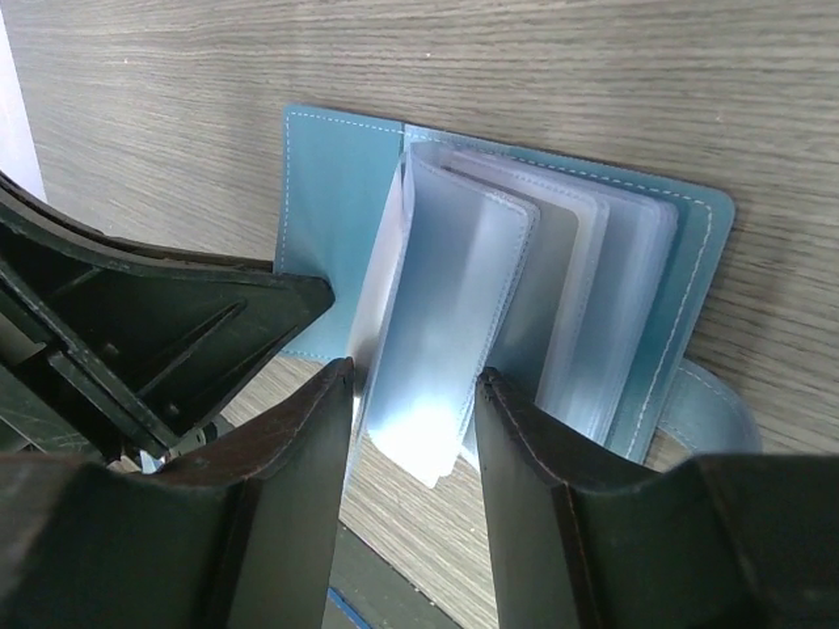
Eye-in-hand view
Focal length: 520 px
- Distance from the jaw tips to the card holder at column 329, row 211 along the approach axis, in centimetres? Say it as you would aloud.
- seven centimetres
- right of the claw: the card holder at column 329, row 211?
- no
